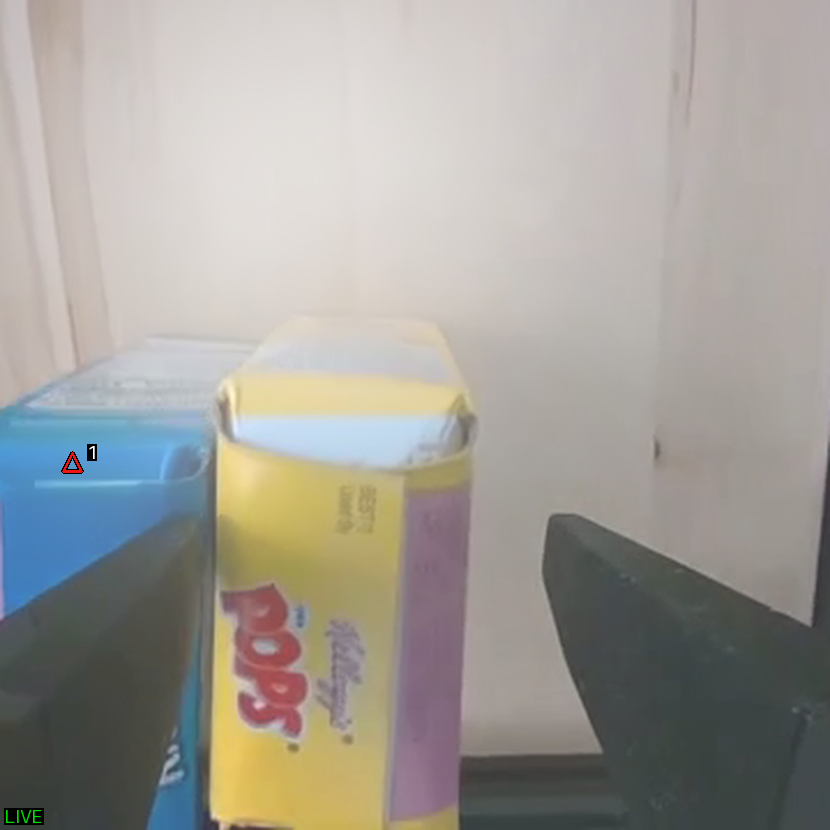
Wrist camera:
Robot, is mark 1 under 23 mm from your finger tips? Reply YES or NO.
NO
